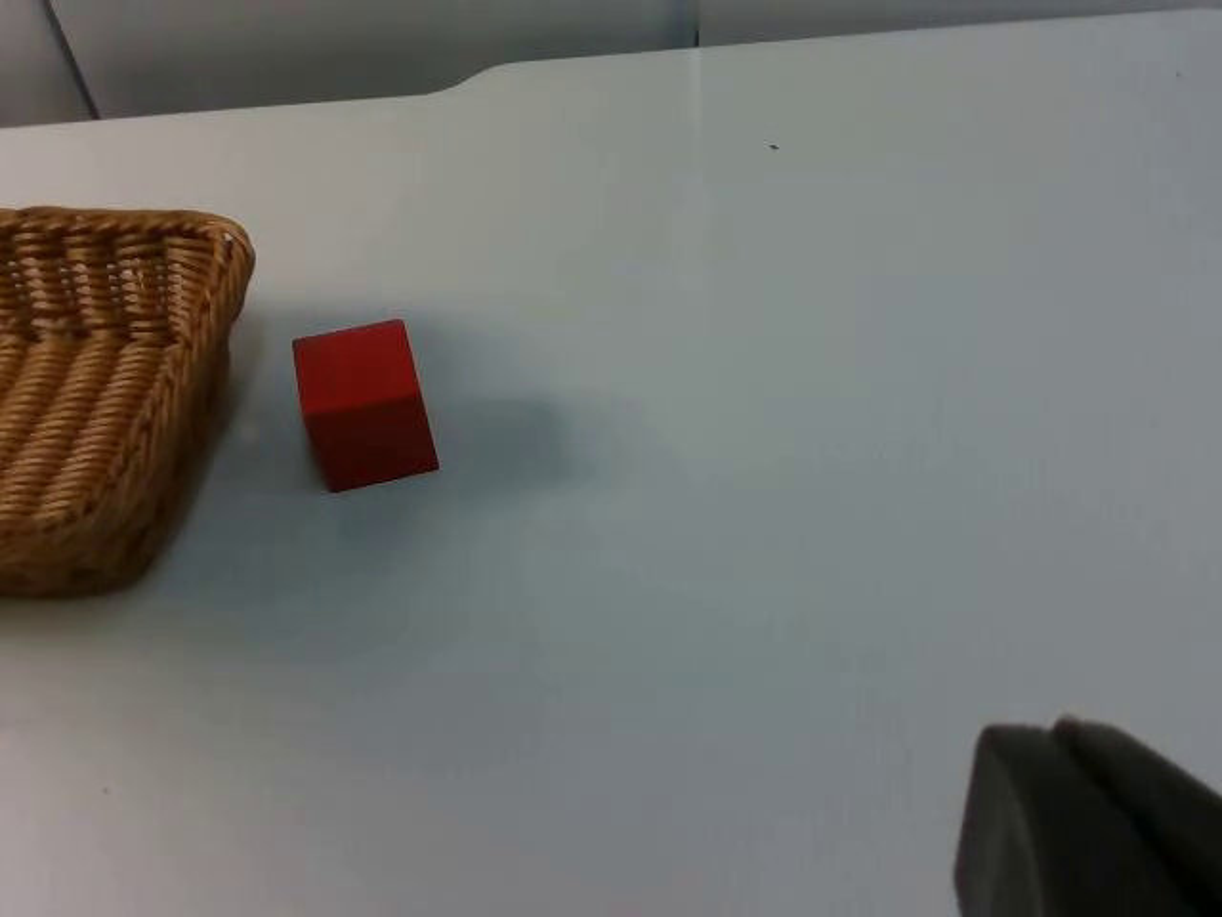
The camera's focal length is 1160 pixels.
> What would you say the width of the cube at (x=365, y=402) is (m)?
I'd estimate 0.049 m.
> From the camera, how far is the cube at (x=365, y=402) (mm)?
About 479 mm.
